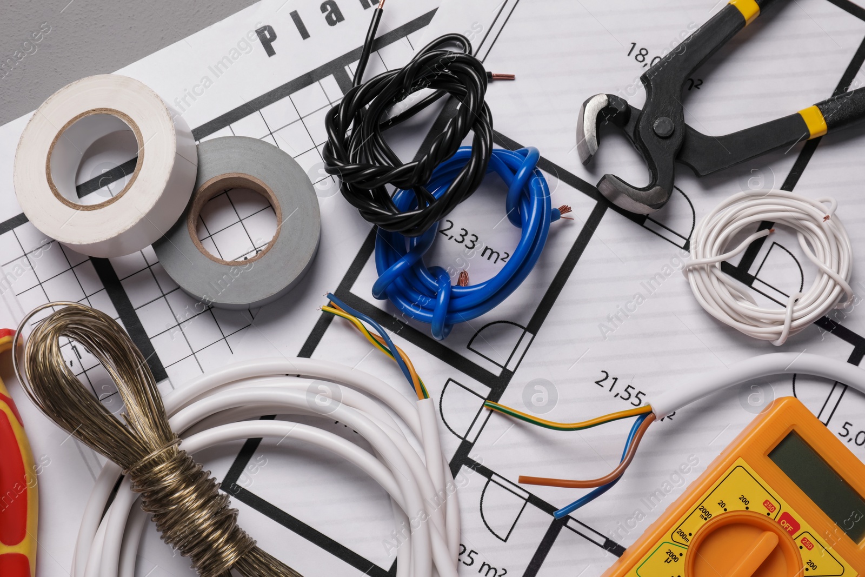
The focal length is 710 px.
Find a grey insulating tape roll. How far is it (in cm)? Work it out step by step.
Pixel: (279, 250)
Endpoints: (215, 305), (274, 146)
Span in the image = √((274 − 215)² + (305 − 146)²) = 170 px
Actual span ≈ 6.0 cm
Distance from the camera = focal length × actual span ÷ span in the image = 710 × 6.0 ÷ 170 = 25.1 cm
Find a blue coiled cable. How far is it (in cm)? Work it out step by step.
Pixel: (435, 281)
Endpoints: (397, 307), (543, 174)
Span in the image = √((543 − 397)² + (307 − 174)²) = 197 px
Actual span ≈ 6.9 cm
Distance from the camera = focal length × actual span ÷ span in the image = 710 × 6.9 ÷ 197 = 24.9 cm
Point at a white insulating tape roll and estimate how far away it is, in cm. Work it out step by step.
Pixel: (73, 142)
Endpoints: (15, 190), (194, 142)
Span in the image = √((194 − 15)² + (190 − 142)²) = 185 px
Actual span ≈ 6.4 cm
Distance from the camera = focal length × actual span ÷ span in the image = 710 × 6.4 ÷ 185 = 24.6 cm
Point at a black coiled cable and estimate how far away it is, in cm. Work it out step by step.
Pixel: (383, 164)
Endpoints: (361, 216), (465, 37)
Span in the image = √((465 − 361)² + (216 − 37)²) = 207 px
Actual span ≈ 6.8 cm
Distance from the camera = focal length × actual span ÷ span in the image = 710 × 6.8 ÷ 207 = 23.3 cm
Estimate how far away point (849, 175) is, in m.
0.28
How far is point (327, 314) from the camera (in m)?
0.27
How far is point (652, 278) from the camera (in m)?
0.27
